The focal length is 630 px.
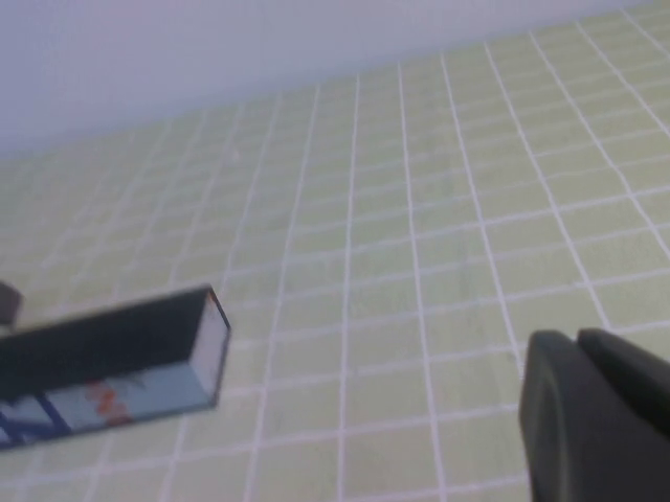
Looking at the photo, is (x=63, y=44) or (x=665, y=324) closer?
(x=665, y=324)

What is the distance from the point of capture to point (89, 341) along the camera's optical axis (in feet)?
1.298

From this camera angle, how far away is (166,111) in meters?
0.831

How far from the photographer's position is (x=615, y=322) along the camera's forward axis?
1.173 ft

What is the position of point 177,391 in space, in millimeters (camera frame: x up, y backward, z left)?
(-75, -375, 91)

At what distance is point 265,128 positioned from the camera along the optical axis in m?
0.753

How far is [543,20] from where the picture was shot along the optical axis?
0.773 meters

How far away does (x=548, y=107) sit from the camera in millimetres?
602

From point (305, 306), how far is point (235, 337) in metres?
0.053

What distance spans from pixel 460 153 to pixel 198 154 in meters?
0.321

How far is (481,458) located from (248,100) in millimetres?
635

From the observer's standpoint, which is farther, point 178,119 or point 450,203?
point 178,119

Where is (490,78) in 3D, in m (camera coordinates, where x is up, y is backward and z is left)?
(0.203, -0.696, -0.172)

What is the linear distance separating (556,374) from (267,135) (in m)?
0.669

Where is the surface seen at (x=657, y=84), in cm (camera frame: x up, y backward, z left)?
(16.4, -58.2, -29.5)

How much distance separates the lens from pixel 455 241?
46.2cm

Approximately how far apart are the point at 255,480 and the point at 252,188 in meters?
0.351

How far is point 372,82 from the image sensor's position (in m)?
0.786

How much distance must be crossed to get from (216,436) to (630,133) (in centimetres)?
40.3

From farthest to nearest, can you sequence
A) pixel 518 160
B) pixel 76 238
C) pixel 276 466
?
pixel 76 238 → pixel 518 160 → pixel 276 466

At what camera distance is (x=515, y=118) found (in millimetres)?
601

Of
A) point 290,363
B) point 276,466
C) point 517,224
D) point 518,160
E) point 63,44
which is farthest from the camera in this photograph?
point 63,44

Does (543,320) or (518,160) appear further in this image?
(518,160)
